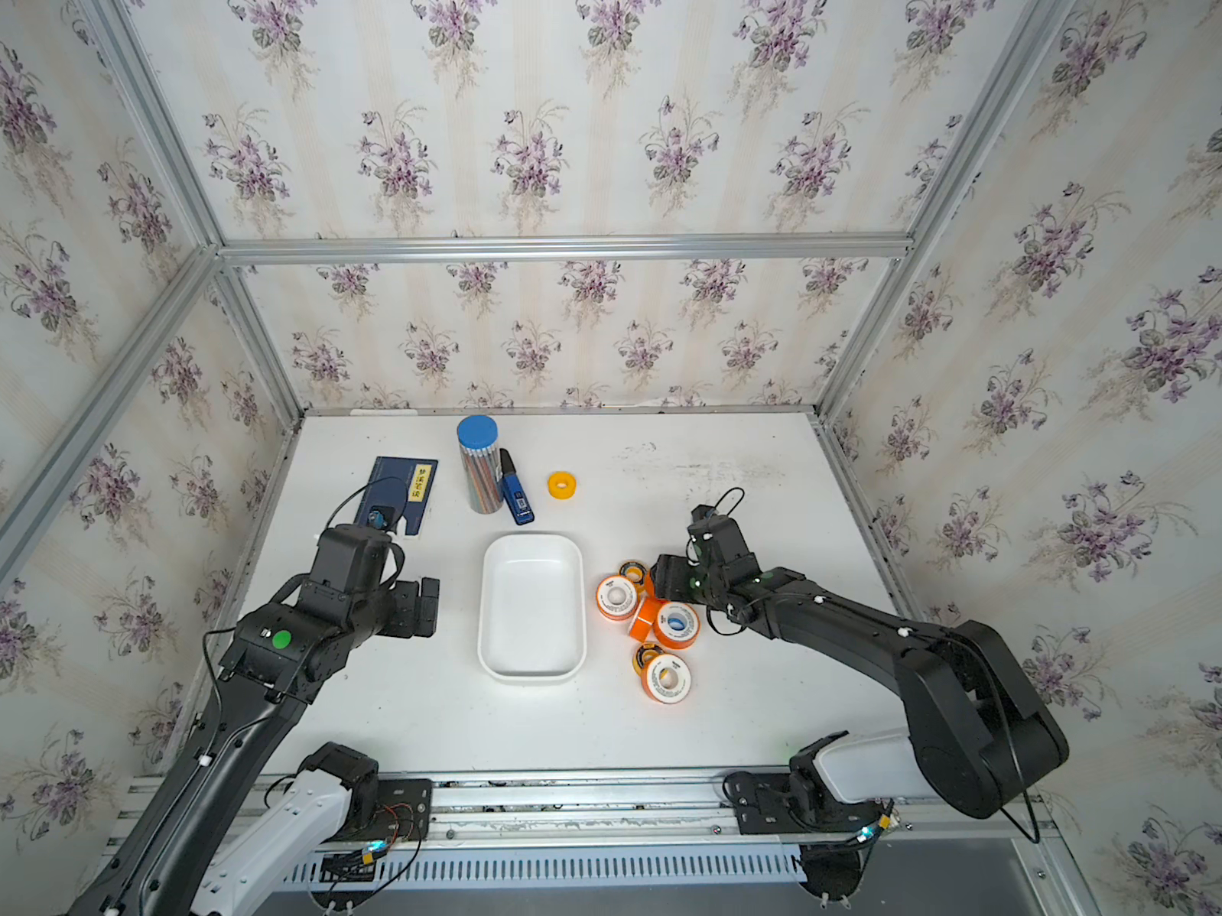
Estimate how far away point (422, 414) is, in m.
1.25
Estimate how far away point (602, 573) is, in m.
0.98
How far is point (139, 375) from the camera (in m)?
0.75
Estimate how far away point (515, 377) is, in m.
1.22
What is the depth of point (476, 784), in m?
0.78
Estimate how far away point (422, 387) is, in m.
1.22
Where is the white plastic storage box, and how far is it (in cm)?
(532, 612), 92.8 cm
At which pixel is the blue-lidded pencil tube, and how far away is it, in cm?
(479, 434), 93.6 cm
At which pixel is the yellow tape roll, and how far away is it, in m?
(561, 485), 1.103 m
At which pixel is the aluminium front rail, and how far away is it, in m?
(515, 816), 0.747 m
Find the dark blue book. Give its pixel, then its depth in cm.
(416, 473), 111.3 cm
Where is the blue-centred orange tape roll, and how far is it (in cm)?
(677, 624), 91.1 cm
